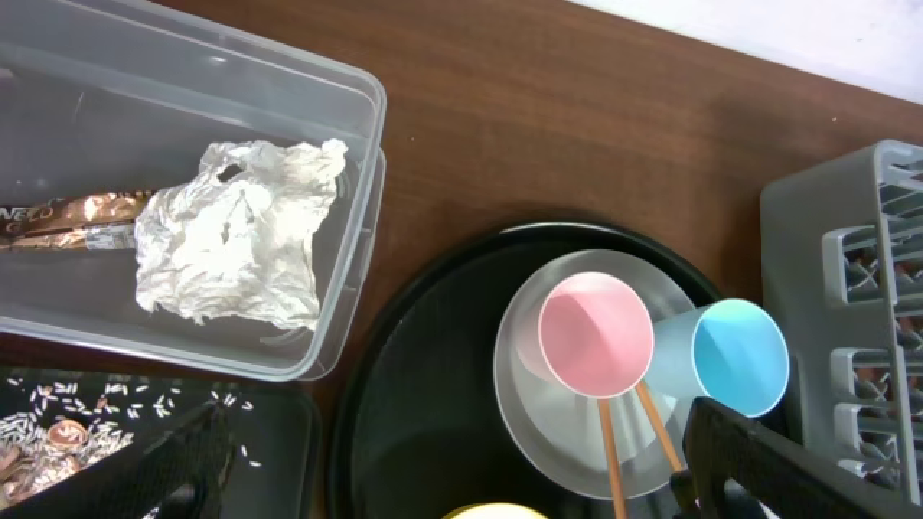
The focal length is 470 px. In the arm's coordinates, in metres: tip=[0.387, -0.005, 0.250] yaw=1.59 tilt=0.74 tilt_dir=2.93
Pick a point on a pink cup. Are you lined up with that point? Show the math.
Pink cup: pixel (584, 329)
Where the gripper would land, going straight down: (388, 395)
Error right in the image ≈ 0.120 m
Error up in the image ≈ 0.044 m
Image right, in the arm's axes = (cos(yaw), sin(yaw)) = (cos(1.59), sin(1.59)) = (-0.019, 1.000)
Image up, in the arm's axes = (-sin(yaw), cos(yaw)) = (-1.000, -0.019)
Move = error right × image right + error up × image up = 0.120 × (-0.019, 1.000) + 0.044 × (-1.000, -0.019) = (-0.046, 0.119) m
New position = tip + move = (0.387, -0.005) + (-0.046, 0.119) = (0.341, 0.114) m
Distance to move = √((-0.046)² + 0.119²) = 0.128 m
Lined up (within 0.02 m)? 0.128 ≥ 0.02, so no
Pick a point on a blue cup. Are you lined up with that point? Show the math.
Blue cup: pixel (718, 361)
Where the gripper would land, going straight down: (388, 395)
Error right in the image ≈ 0.233 m
Error up in the image ≈ 0.026 m
Image right, in the arm's axes = (cos(yaw), sin(yaw)) = (cos(1.59), sin(1.59)) = (-0.019, 1.000)
Image up, in the arm's axes = (-sin(yaw), cos(yaw)) = (-1.000, -0.019)
Move = error right × image right + error up × image up = 0.233 × (-0.019, 1.000) + 0.026 × (-1.000, -0.019) = (-0.030, 0.233) m
New position = tip + move = (0.387, -0.005) + (-0.030, 0.233) = (0.357, 0.228) m
Distance to move = √((-0.030)² + 0.233²) = 0.235 m
Lined up (within 0.02 m)? 0.235 ≥ 0.02, so no
